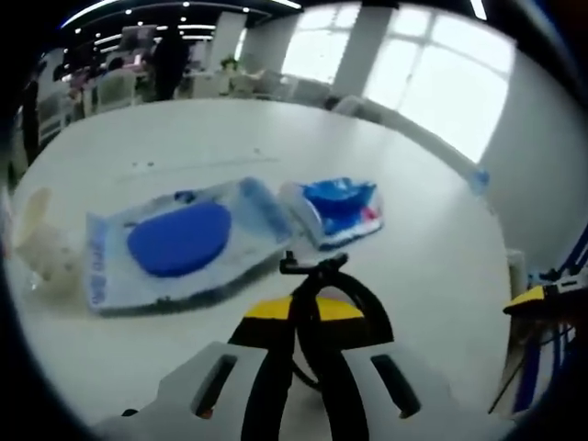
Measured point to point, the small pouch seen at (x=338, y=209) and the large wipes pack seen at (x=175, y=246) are 7.3 in apart.
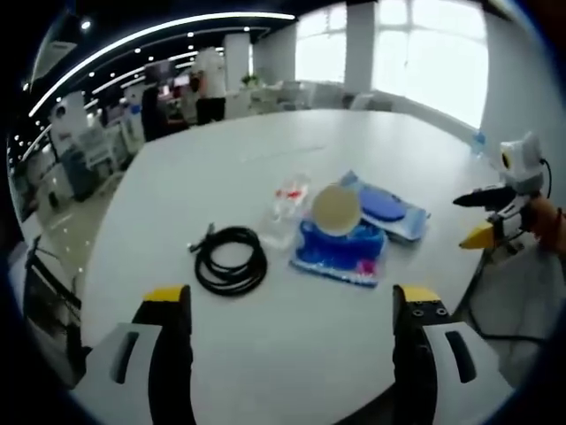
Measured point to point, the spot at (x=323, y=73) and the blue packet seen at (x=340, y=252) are 153.7 in apart.
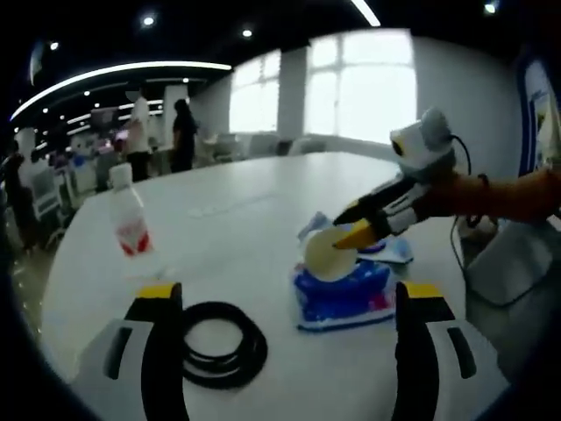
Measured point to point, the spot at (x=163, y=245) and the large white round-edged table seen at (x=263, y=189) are 15.8 in apart.
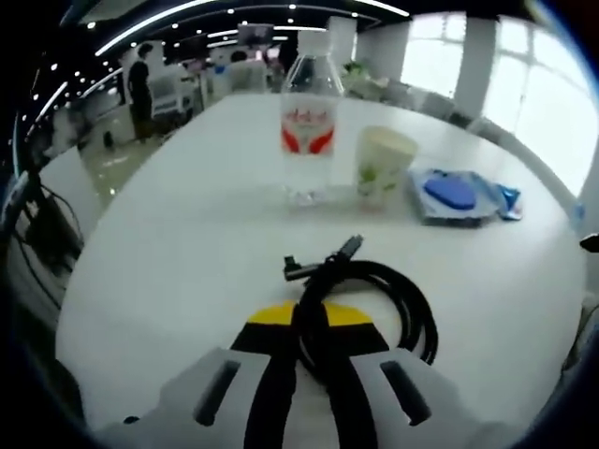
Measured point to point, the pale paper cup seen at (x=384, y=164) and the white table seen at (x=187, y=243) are 8.1 in apart.
